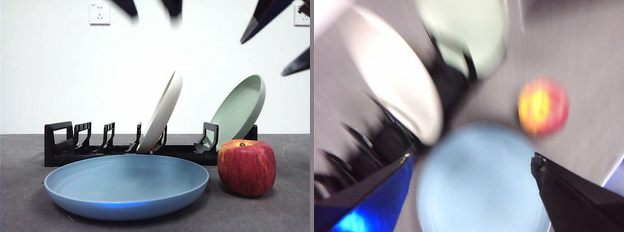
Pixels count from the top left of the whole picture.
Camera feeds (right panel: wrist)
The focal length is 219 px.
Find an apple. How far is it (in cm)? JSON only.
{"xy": [542, 106], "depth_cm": 27.6}
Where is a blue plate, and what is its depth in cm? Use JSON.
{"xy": [478, 189], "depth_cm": 32.7}
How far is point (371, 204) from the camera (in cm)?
6.8
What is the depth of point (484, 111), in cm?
38.6
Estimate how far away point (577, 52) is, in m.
0.379
